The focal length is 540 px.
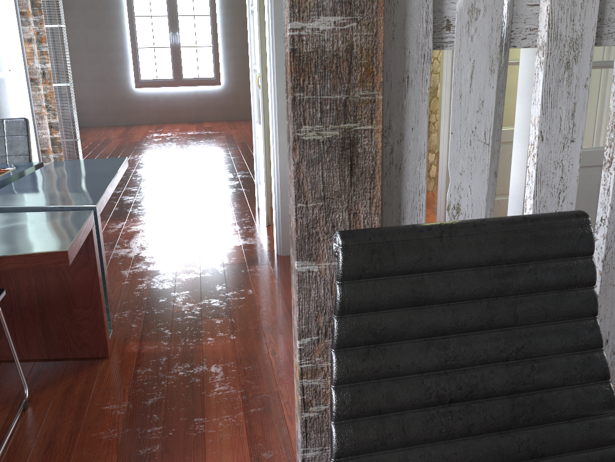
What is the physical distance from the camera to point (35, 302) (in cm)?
232

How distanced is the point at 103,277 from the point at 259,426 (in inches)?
39.3

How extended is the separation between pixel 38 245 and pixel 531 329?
161 cm

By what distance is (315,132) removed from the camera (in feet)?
3.34

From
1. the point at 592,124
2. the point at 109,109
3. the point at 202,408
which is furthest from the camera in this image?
the point at 109,109

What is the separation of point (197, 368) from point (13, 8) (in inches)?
114

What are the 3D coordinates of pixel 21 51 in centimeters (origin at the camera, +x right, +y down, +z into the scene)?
(-199, -124, 369)

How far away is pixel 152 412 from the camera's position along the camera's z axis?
2052 mm

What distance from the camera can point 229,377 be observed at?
7.40 ft

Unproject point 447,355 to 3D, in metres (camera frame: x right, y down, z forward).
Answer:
(0.21, 0.19, 0.84)

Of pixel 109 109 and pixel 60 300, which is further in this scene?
pixel 109 109

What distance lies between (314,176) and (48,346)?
186 cm

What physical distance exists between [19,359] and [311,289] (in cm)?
186

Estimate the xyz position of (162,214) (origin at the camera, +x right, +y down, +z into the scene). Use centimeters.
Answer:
(-121, -14, 450)

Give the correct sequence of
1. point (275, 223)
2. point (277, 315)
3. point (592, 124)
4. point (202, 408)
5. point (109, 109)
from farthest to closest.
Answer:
point (109, 109) > point (592, 124) > point (275, 223) > point (277, 315) > point (202, 408)

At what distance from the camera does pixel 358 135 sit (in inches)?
40.9

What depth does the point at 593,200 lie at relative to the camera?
10.0 ft

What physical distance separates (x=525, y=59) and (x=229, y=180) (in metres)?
3.53

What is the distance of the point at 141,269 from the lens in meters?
3.37

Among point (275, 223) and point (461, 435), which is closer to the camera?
point (461, 435)

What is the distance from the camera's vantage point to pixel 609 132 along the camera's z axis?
121 centimetres

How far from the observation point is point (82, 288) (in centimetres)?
230

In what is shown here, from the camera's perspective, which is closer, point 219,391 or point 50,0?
point 219,391
